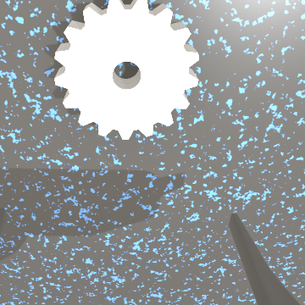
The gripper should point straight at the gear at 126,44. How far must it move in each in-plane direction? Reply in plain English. The move is 0.3 centimetres to the right and 6.7 centimetres up.
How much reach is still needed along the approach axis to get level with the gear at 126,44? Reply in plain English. About 2.3 centimetres, forward only.
